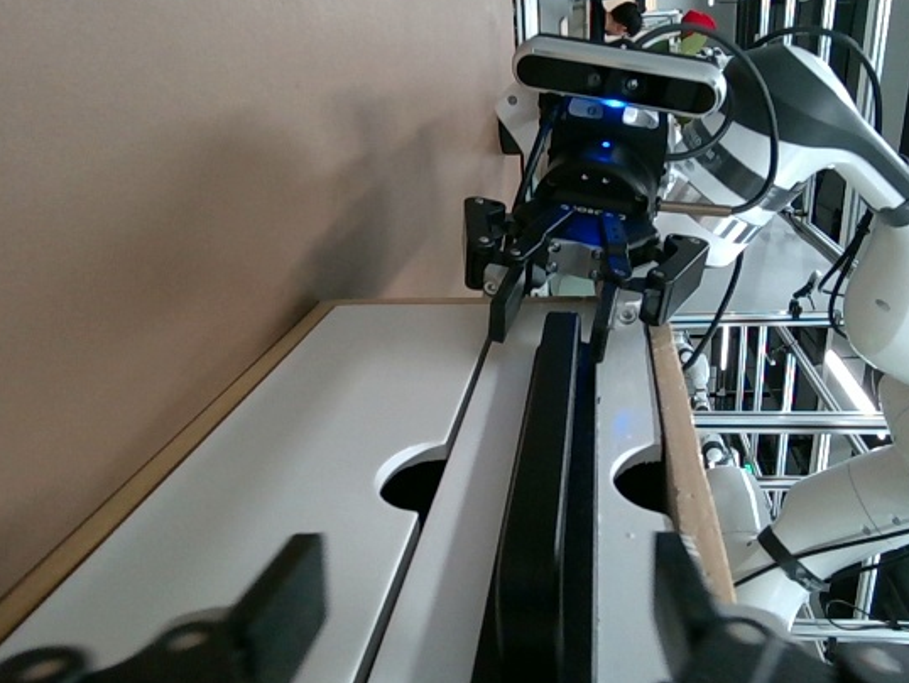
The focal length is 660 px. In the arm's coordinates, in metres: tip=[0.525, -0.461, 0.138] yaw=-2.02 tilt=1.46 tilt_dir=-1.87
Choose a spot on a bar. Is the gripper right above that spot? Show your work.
Bar: pixel (541, 536)
Spot straight below the gripper: (489, 554)
Error right in the image ≈ -0.006 m, after correcting for the viewing angle (in raw pixels, the point is right of the landing spot)
Error up in the image ≈ 0.006 m
Image right, in the arm's axes = (cos(yaw), sin(yaw)) = (cos(-2.02), sin(-2.02)) = (-0.434, -0.901)
Image up, in the arm's axes = (-sin(yaw), cos(yaw)) = (0.901, -0.434)
Move = error right × image right + error up × image up = -0.006 × (-0.434, -0.901) + 0.006 × (0.901, -0.434) = (0.008, 0.003) m
Goal = tip + move = (0.525, -0.461) + (0.008, 0.003) = (0.533, -0.458) m
Length of the move = √(0.008² + 0.003²) = 0.009 m
Lined up (within 0.02 m)? 0.009 < 0.02, so yes
